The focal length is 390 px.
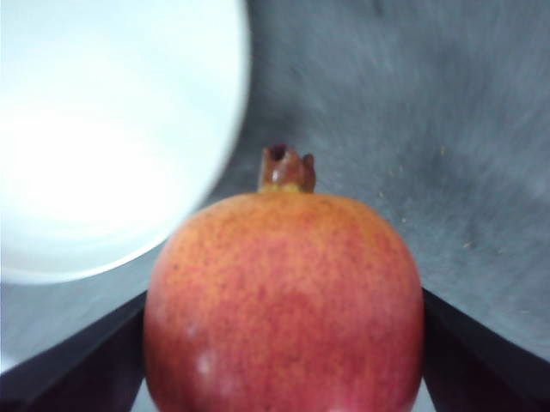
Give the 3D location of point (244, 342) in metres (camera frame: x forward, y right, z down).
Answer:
(0.076, -0.007, 0.027)

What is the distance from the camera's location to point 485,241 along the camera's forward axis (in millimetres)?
183

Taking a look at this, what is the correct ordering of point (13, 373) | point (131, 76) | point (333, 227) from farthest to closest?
point (131, 76), point (333, 227), point (13, 373)

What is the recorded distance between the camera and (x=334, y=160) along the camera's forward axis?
181 mm

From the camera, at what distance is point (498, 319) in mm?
189

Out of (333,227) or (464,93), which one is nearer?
(333,227)

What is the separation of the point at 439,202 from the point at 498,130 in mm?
40

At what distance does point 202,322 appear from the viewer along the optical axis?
7.9 cm

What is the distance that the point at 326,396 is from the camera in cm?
7.5

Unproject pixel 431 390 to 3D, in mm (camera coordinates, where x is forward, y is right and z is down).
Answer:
(92, 35, 44)

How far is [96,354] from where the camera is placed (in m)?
0.077

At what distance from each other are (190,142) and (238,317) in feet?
0.384

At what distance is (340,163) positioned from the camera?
0.593ft

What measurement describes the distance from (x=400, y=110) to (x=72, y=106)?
0.151 metres

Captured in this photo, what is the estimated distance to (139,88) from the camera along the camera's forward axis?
0.585ft

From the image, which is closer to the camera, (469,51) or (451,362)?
(451,362)

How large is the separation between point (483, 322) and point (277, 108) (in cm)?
14.3

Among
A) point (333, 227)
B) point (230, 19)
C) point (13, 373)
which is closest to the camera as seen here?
point (13, 373)

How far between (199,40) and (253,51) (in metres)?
0.024

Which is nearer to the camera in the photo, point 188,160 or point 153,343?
point 153,343

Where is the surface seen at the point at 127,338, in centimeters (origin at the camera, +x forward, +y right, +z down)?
(8.7, -3.5, 3.0)

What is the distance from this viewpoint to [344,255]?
0.084 metres

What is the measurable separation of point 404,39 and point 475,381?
0.143m
